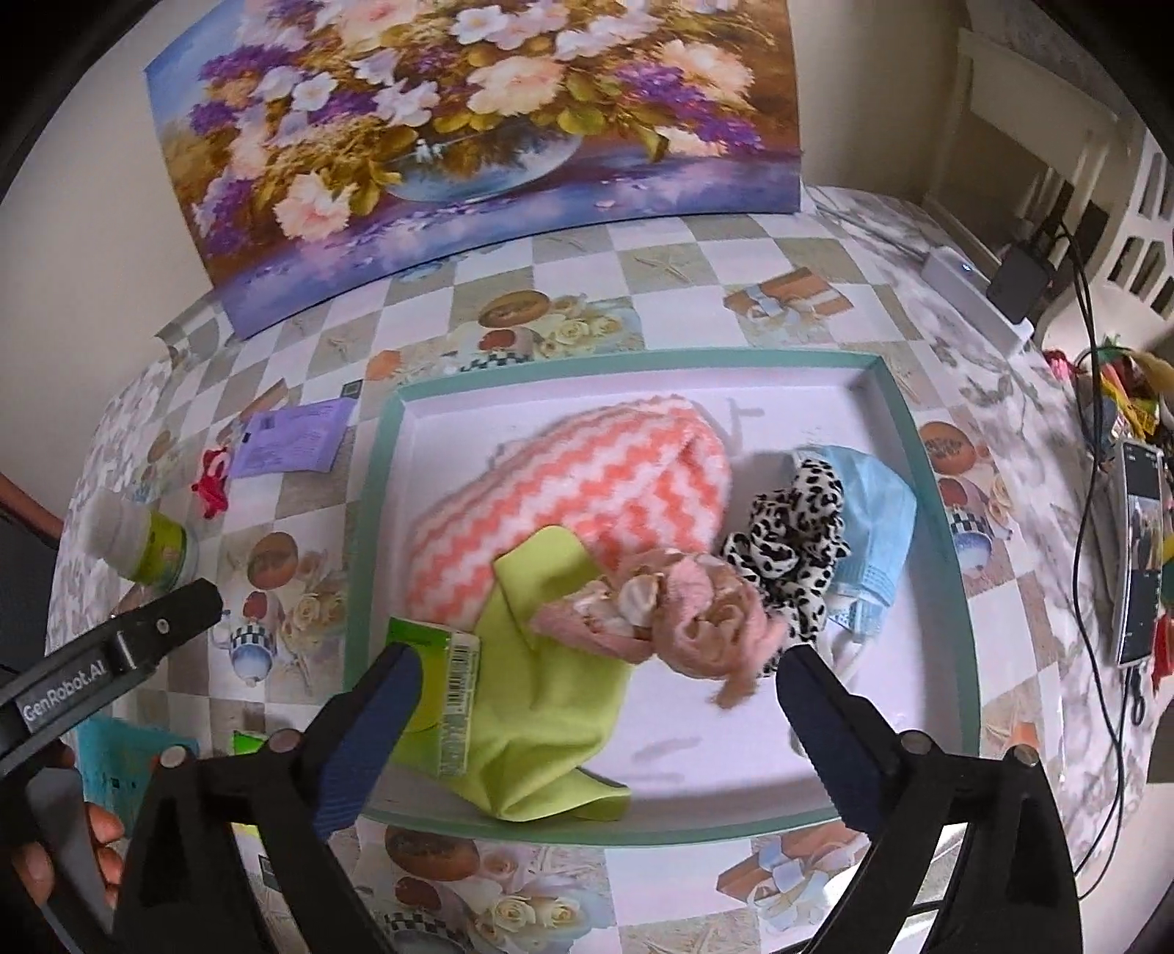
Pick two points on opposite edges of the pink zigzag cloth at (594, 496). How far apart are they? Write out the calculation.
True size ≈ 16.1 cm
Endpoints: (410, 555), (727, 454)
Apparent size = √((727 - 410)² + (555 - 454)²) = 333 px
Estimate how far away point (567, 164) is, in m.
0.290
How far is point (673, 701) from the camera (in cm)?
18.8
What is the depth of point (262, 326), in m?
0.351
